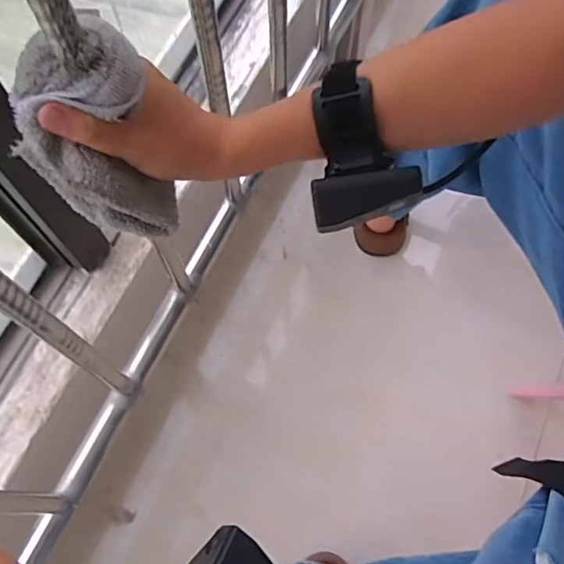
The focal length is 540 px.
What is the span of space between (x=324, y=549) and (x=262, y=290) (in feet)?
1.219

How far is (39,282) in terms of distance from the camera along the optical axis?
593 mm

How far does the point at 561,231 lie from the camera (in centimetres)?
48.0

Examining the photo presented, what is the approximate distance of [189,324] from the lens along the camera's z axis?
799 millimetres

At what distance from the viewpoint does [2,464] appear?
51.5 centimetres

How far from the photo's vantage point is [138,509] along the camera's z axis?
688 millimetres

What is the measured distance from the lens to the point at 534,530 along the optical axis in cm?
36.9

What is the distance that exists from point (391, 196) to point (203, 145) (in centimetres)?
12.3

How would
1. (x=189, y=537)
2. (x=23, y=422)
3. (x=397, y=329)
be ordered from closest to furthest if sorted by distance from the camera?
(x=23, y=422)
(x=189, y=537)
(x=397, y=329)

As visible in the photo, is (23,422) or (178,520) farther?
(178,520)

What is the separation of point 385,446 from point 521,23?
1.912 feet

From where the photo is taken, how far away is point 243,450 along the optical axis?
2.433 ft

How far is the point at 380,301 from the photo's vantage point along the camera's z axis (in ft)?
2.632

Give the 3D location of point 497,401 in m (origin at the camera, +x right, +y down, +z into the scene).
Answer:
(0.304, 0.168, 0.741)

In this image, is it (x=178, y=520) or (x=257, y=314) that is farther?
(x=257, y=314)

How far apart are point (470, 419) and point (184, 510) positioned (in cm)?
41.3

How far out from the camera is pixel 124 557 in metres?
0.658

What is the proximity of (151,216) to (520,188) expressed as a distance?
34.9 centimetres

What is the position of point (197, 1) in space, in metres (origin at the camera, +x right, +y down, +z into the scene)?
(-0.058, -0.193, 0.387)

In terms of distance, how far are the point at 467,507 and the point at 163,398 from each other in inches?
17.29

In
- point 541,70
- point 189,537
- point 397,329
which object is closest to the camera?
point 541,70

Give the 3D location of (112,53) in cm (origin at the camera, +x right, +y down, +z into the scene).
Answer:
(-8.7, -11.7, 28.6)

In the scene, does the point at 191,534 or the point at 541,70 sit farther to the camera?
the point at 191,534
